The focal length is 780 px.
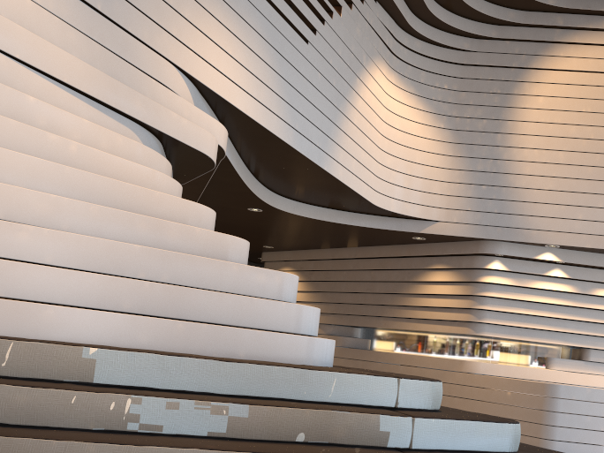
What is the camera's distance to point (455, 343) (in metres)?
11.5

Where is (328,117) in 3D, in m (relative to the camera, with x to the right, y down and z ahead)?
(0.29, -1.13, 8.29)

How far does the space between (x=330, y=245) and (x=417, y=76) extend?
3394 mm

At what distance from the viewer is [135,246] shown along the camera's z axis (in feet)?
13.1

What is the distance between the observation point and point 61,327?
3.59 m

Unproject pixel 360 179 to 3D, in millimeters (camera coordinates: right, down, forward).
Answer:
(703, -551, 9340)

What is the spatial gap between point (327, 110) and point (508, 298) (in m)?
4.12

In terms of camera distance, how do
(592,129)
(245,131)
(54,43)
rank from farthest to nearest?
1. (592,129)
2. (245,131)
3. (54,43)

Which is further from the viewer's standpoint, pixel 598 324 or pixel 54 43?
pixel 598 324

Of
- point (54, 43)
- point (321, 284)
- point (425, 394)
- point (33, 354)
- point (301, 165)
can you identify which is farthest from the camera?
point (321, 284)

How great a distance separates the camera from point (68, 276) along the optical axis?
3741 mm

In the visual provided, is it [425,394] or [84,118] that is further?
[84,118]

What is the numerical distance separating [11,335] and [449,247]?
26.7 feet

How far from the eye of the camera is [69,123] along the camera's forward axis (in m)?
4.43

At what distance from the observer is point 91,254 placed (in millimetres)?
3866

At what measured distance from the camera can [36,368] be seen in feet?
11.1

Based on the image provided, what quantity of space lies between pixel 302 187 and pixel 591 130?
3987 mm

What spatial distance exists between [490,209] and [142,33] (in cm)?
624

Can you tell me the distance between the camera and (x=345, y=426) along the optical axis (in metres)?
3.69

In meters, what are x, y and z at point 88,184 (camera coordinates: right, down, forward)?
(-1.11, -0.22, 4.15)

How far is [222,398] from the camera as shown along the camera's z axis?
3.59 m

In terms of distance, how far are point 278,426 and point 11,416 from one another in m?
1.16

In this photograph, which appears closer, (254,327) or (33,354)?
(33,354)
